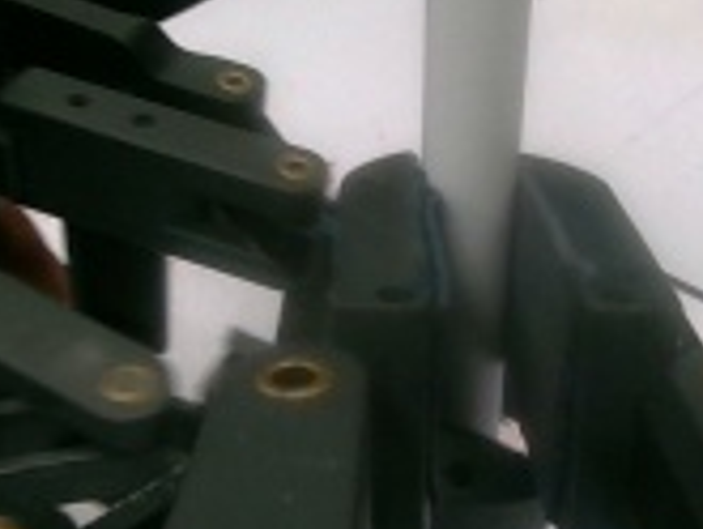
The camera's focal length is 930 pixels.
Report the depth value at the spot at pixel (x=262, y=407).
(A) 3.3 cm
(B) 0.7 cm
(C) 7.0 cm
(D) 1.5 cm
C
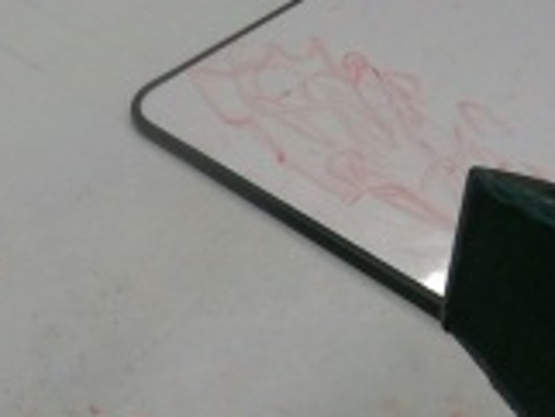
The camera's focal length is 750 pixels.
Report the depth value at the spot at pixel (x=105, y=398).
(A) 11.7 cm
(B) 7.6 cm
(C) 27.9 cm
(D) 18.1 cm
D
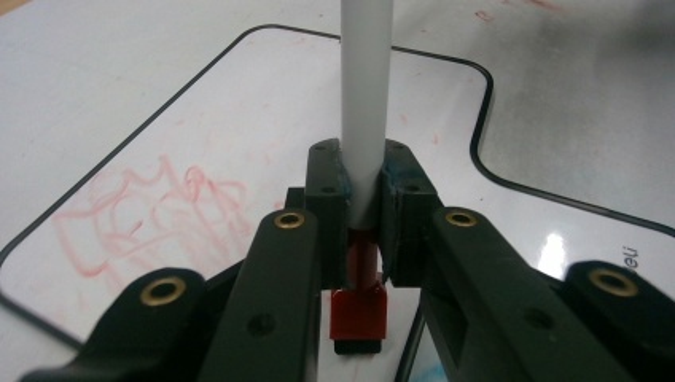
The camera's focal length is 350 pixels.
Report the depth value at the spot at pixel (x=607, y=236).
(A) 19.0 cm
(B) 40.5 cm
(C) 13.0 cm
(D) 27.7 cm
C
